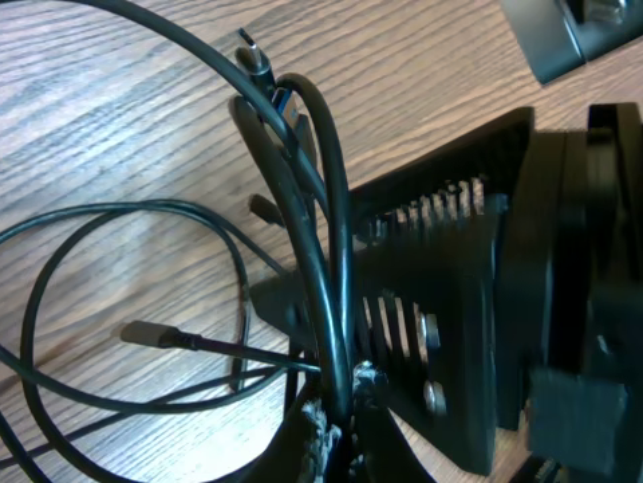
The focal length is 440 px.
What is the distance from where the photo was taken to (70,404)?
25.3 centimetres

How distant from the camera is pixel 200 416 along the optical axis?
0.287 metres

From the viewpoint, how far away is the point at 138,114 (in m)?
0.268

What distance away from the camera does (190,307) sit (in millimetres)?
283

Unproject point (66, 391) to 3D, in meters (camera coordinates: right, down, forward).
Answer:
(-0.143, 0.084, 0.251)

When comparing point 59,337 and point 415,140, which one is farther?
point 415,140

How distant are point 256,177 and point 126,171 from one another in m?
0.081

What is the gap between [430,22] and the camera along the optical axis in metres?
0.376

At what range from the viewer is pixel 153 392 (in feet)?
0.896

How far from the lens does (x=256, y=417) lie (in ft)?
1.001

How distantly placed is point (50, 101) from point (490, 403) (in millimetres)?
267

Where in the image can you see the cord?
[320, 201]

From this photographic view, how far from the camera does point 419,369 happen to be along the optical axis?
4.22 inches

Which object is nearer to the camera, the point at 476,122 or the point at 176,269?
the point at 176,269

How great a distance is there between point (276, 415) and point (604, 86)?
52.7 centimetres

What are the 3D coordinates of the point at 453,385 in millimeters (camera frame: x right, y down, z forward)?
(29, 32, 95)

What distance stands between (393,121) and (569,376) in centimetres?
30.8

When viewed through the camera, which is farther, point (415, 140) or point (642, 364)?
point (415, 140)
